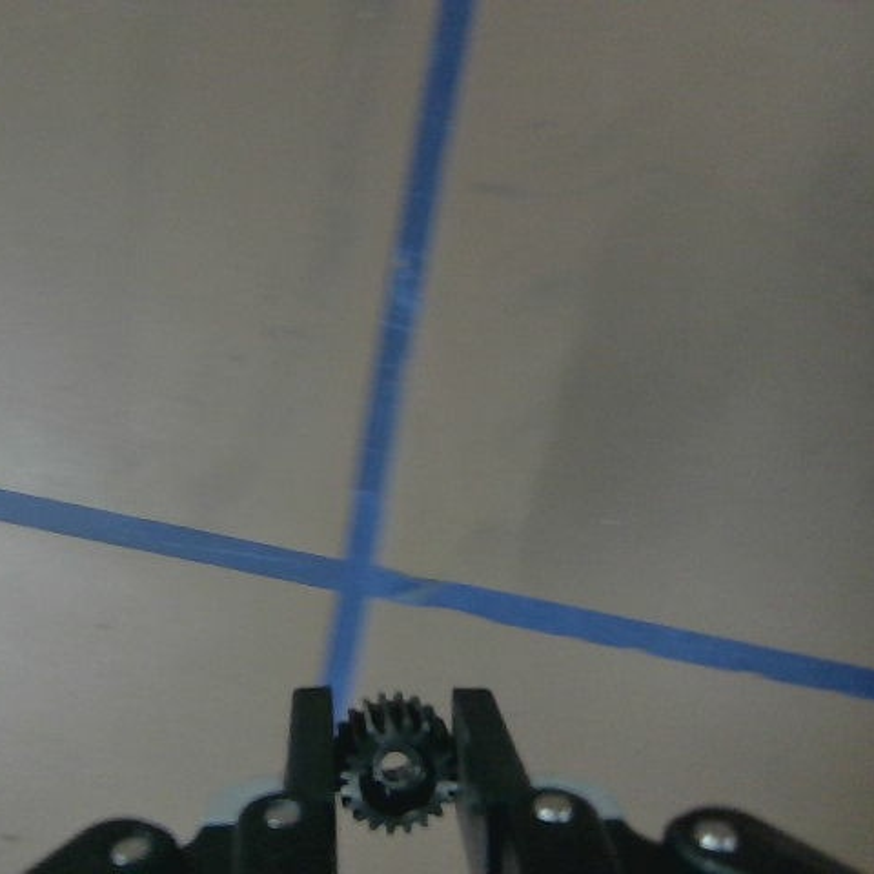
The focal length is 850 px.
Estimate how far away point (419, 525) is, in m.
0.249
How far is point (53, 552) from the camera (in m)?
0.254
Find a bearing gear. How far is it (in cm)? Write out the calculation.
Location: (396, 751)
Opposite edges: (341, 765), (454, 760)
Size in pixels = √((454 - 341)² + (765 - 760)²) = 113 px
True size ≈ 1.7 cm
Distance from the camera = focal length × true size / size in pixels = 850 × 1.7 / 113 = 12.8 cm
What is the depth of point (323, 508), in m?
0.250
